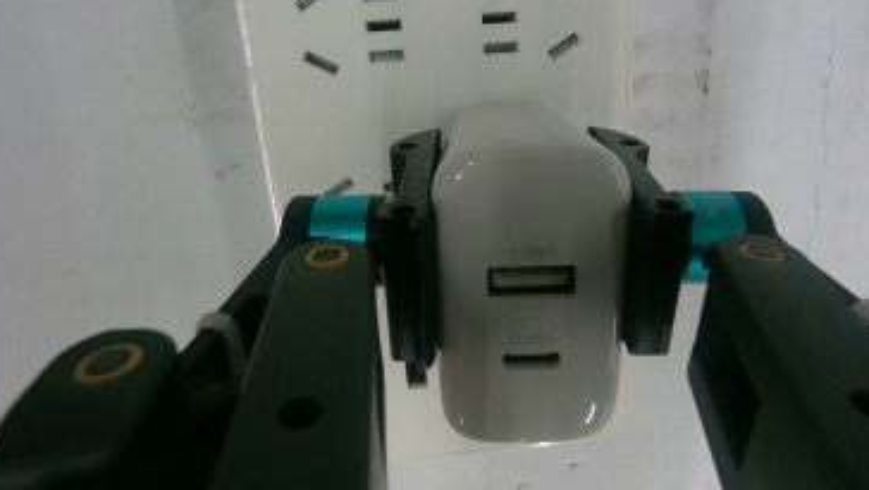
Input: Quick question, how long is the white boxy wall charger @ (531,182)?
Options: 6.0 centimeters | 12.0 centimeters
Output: 6.0 centimeters
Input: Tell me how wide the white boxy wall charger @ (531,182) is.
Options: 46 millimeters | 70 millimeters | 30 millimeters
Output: 30 millimeters
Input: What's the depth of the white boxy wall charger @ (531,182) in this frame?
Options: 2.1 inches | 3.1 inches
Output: 3.1 inches
